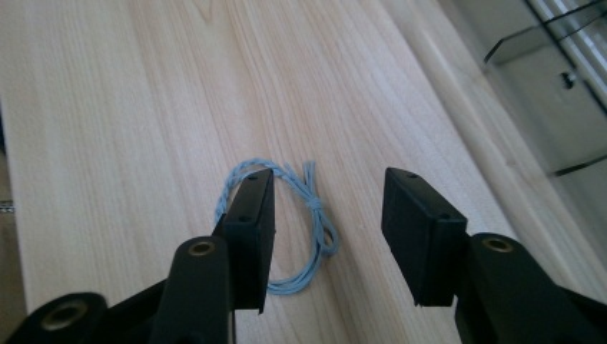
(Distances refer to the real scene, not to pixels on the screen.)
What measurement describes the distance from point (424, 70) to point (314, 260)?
0.355 ft

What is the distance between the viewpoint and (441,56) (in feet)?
0.519

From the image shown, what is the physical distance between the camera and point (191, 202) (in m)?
0.151

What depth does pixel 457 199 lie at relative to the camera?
142 millimetres

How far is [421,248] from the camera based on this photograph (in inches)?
2.92

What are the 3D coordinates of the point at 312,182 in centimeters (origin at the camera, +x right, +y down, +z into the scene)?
(0.5, 0.5, 14.8)

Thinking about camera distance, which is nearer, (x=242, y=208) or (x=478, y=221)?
(x=242, y=208)

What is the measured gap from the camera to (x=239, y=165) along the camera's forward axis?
15.3cm

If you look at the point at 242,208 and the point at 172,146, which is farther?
the point at 172,146

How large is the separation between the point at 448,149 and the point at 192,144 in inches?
4.95

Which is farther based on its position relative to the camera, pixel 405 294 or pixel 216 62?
pixel 216 62

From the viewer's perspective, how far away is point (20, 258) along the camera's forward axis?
151 millimetres

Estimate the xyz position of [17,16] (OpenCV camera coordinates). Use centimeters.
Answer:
(-16.9, -9.2, 18.4)

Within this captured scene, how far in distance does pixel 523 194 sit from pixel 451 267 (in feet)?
0.312

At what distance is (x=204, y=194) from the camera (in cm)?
15.1

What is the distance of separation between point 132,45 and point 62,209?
0.314ft

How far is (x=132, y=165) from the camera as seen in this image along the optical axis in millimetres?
157
